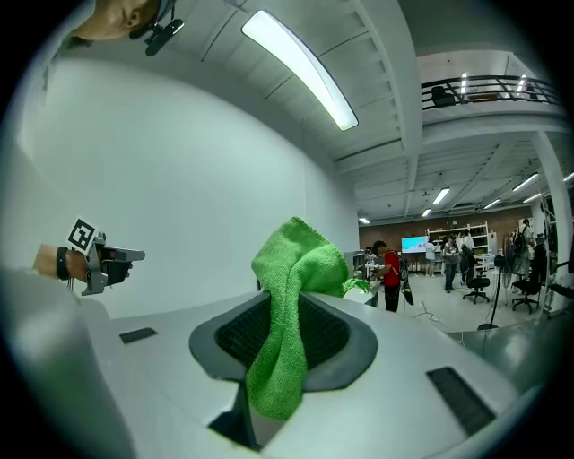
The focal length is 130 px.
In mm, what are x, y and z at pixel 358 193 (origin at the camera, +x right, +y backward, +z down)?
(1846, -3228, -917)

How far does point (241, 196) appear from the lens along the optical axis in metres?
0.820

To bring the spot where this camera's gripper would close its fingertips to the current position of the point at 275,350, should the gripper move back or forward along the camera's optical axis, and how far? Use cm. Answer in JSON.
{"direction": "back", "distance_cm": 2.0}

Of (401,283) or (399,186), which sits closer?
(401,283)

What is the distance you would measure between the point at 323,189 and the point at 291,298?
5.507ft

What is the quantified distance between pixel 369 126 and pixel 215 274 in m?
2.193

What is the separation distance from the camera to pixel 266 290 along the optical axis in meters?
0.108

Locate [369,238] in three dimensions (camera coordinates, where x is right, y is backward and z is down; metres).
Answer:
(2.927, -4.412, 0.380)

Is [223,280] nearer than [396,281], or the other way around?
[223,280]

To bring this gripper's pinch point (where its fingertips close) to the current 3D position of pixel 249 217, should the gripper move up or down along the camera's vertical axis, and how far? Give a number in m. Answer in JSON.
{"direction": "up", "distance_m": 0.124}

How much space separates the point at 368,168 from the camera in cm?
222.0

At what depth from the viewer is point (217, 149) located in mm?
711

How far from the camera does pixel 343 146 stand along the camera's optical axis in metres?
1.755

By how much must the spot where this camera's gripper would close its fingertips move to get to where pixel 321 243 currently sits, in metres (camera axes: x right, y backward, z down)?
(0.038, -0.015, -0.039)

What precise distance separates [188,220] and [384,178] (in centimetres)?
335.1

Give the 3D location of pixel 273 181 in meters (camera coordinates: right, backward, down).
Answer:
(-0.106, -1.033, -0.371)

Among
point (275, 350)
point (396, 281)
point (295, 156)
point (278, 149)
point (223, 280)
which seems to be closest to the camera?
point (275, 350)

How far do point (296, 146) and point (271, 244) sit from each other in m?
1.487

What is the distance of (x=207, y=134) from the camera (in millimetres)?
659

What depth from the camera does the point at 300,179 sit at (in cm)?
130.1

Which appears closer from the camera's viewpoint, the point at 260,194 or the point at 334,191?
the point at 260,194

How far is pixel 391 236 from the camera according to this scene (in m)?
4.026

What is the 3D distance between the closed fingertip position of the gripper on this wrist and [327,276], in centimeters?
4.3

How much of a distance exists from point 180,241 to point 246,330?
0.682m

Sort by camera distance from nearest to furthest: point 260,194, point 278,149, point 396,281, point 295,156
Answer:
point 260,194 → point 278,149 → point 295,156 → point 396,281

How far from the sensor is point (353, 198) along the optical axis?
263.4cm

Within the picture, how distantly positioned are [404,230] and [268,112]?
17.042ft
